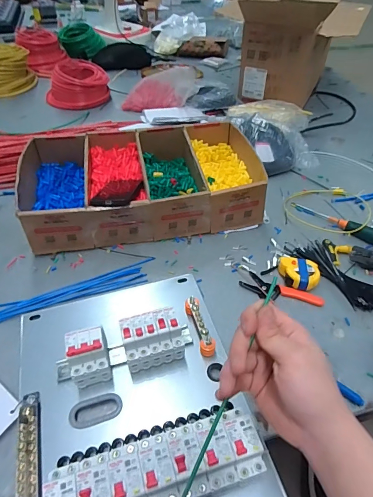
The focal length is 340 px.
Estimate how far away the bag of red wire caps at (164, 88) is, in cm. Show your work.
Edge pixels: (126, 96), (198, 87)
Physical size ≈ 26.4 cm
Apparent size = √((198 - 126)² + (96 - 87)²) = 73 px
Distance from the camera = focal length × physical size / apparent size = 340 × 26.4 / 73 = 123.0 cm
